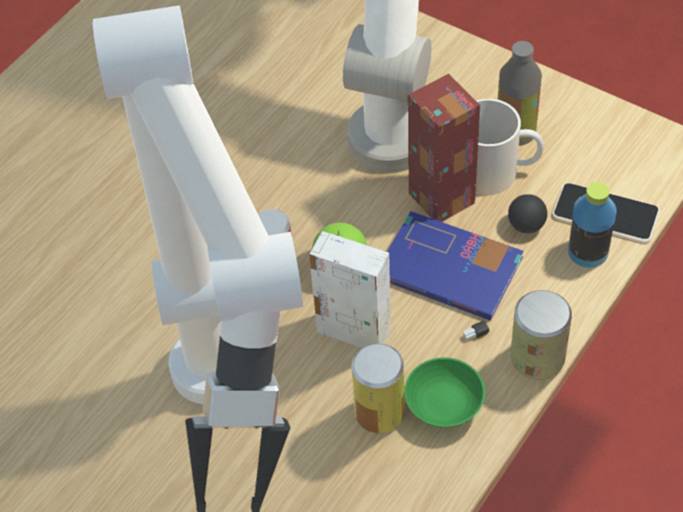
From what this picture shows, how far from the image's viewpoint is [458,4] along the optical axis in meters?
3.625

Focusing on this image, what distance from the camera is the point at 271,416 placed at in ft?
5.170

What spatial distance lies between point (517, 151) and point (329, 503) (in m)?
0.598

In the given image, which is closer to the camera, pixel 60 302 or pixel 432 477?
pixel 432 477

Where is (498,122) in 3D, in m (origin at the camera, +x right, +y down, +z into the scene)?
(0.230, -0.196, 2.093)

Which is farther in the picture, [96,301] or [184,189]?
[96,301]

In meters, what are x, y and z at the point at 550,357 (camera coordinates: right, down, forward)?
(0.272, 0.133, 1.862)

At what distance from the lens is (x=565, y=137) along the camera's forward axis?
2.158m

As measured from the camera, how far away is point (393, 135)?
82.70 inches

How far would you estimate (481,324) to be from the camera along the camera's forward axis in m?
1.948

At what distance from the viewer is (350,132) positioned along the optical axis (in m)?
2.136

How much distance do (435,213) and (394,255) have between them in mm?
91

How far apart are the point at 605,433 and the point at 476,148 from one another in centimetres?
107.9

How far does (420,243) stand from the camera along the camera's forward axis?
6.669ft

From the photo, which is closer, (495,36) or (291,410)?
(291,410)

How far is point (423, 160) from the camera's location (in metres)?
1.998

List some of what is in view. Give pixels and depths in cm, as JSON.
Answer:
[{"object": "bottle", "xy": [522, 86], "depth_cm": 205.1}]

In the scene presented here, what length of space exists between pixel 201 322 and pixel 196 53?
65.8 centimetres
